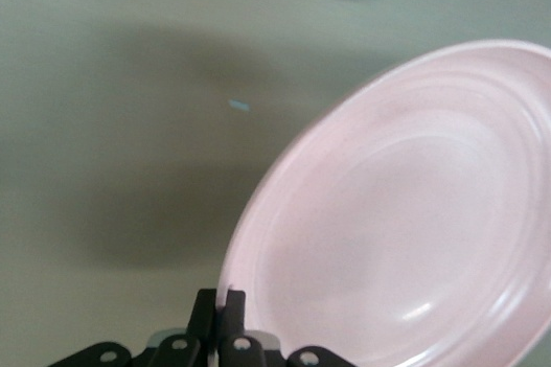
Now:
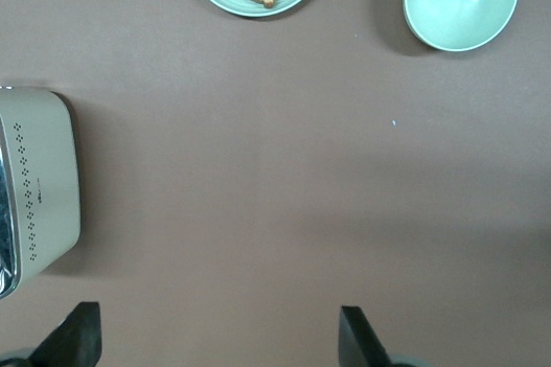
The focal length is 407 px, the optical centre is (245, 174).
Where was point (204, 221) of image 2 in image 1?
out of view
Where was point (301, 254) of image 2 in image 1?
[94, 315]
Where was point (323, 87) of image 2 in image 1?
[104, 36]
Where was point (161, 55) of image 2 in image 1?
out of view
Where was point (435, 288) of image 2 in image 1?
hidden
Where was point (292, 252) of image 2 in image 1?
[78, 314]
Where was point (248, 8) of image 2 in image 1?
out of view
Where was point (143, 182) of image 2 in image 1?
out of view
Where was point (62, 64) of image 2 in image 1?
out of view
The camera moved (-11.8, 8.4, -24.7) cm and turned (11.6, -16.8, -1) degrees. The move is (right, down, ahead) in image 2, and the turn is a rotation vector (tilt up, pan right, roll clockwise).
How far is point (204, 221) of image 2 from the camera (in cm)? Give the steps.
Match in image 1: out of view, so can't triangulate
Depth by eye ≈ 61.3 cm
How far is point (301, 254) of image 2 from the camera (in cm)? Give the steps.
Match in image 1: (94, 315)
Lens distortion: small
Corrected for the turn = (94, 315) rotated by (-11.6, 16.8, 1) degrees = (209, 401)
Parallax in y = 401 − 254 = 147 px
Pixels from centre = 401 − 174 = 227 px
Depth = (focal length × move down − pixels from centre × move ahead) ÷ parallax = (407 × 8.4 − 227 × (-24.7)) ÷ 147 = (3418.8 − (-5606.9)) ÷ 147 = 9025.7 ÷ 147 = 61.4 cm
